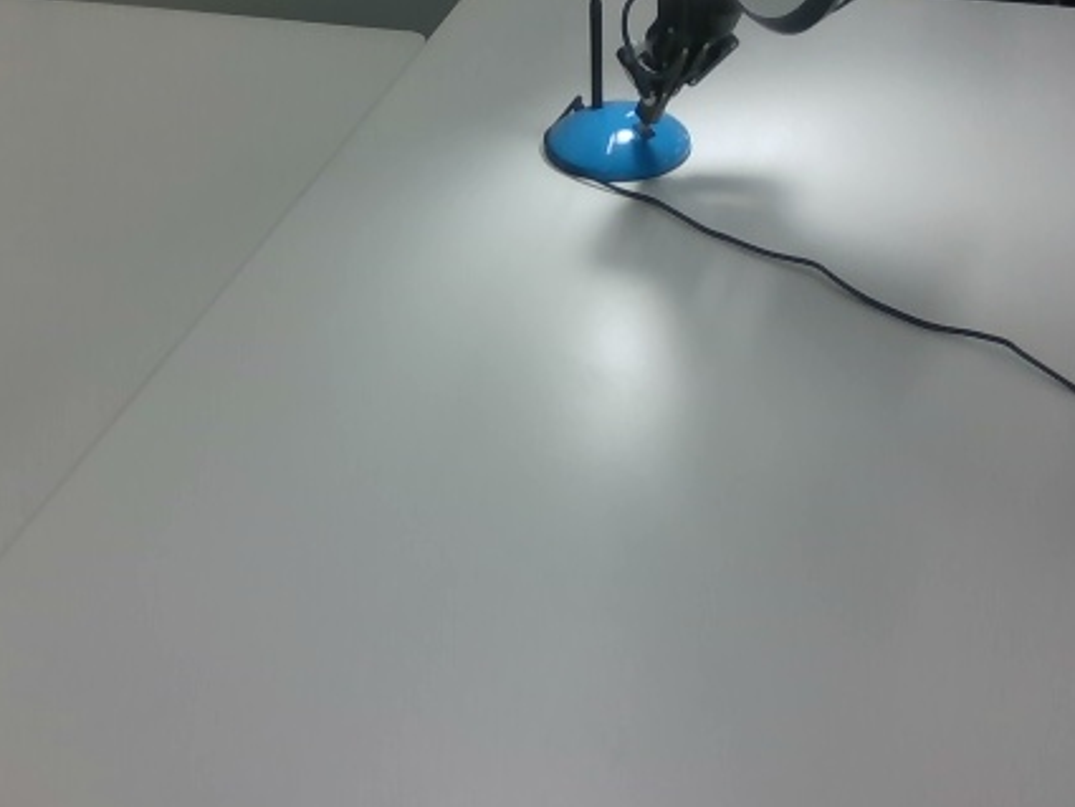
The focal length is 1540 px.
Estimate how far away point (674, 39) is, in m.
1.356
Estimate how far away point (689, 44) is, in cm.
137.5
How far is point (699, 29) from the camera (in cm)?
132.8
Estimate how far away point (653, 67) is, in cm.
140.5
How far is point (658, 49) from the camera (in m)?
1.358
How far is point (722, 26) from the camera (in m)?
1.329
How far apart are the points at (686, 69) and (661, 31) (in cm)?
6.4
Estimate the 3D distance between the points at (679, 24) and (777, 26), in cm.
17.3
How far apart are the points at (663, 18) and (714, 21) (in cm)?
4.5
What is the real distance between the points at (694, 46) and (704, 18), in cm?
6.5
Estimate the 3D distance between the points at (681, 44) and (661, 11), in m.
0.039
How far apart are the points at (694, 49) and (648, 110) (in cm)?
7.7
